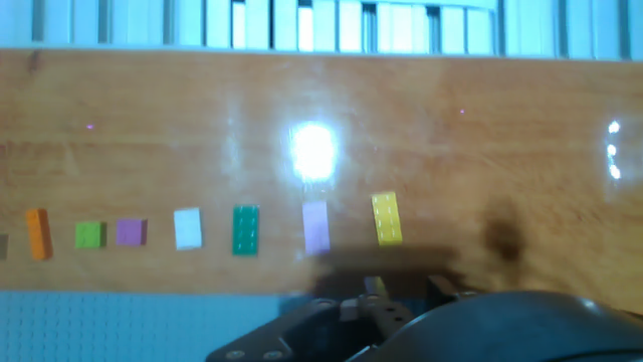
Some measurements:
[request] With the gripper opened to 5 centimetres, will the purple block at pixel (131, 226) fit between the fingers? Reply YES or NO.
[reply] YES
